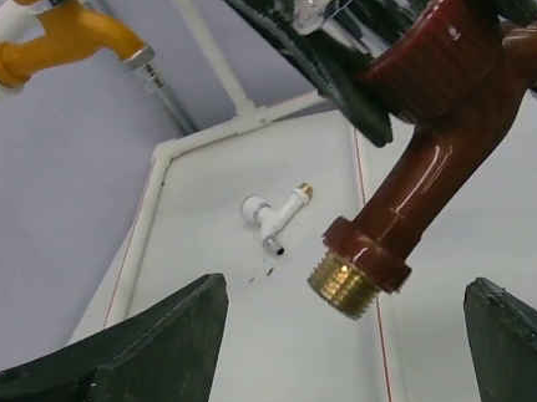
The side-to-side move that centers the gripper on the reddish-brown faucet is 1.1 inches right.
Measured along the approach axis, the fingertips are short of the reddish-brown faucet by 1.0 inches.
